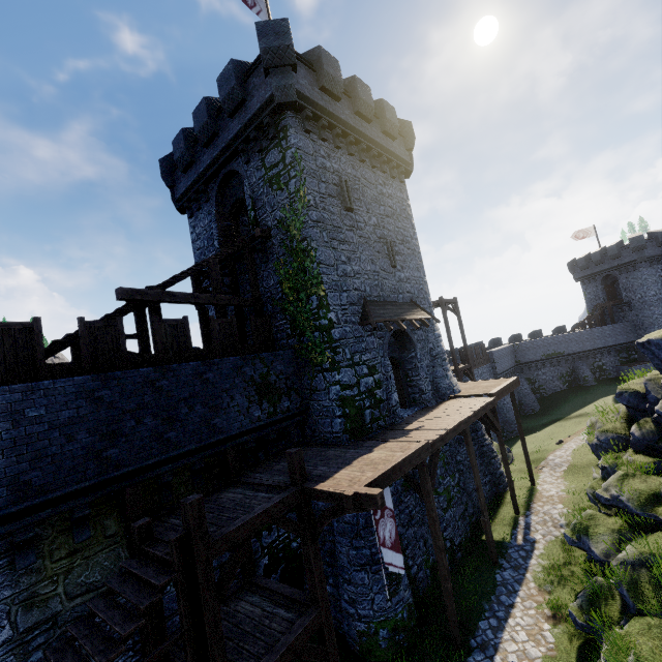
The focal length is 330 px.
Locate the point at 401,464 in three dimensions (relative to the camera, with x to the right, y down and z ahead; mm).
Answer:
(2027, 3832, 9469)

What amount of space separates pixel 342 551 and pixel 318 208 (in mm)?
12889

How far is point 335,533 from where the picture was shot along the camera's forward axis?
38.1 ft

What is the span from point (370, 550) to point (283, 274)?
10.8m

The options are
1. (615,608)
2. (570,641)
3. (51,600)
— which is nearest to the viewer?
(51,600)

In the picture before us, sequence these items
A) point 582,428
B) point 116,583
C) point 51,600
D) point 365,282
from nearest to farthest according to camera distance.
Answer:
point 116,583, point 51,600, point 365,282, point 582,428

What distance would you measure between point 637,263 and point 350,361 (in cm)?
4746

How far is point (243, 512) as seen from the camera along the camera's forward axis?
26.7 ft

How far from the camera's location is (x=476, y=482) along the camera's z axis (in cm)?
1338

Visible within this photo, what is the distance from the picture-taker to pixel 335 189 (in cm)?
1510

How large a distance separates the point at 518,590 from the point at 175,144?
84.4 feet

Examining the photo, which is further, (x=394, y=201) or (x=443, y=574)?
(x=394, y=201)

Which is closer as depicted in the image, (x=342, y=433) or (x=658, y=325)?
(x=342, y=433)

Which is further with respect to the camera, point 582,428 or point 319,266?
point 582,428

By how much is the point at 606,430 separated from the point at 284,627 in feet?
52.6

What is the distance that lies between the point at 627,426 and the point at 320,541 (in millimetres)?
14694

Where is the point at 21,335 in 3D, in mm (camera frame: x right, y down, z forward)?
(-7641, 115, 8164)

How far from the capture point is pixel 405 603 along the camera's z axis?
10.7 meters

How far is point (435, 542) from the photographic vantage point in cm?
1036

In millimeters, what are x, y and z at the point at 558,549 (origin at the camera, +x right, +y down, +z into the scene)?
(9089, 8757, 13250)

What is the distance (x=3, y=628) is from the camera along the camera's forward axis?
264 inches

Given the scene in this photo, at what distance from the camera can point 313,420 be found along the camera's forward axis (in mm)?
13797

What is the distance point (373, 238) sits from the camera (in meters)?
16.7
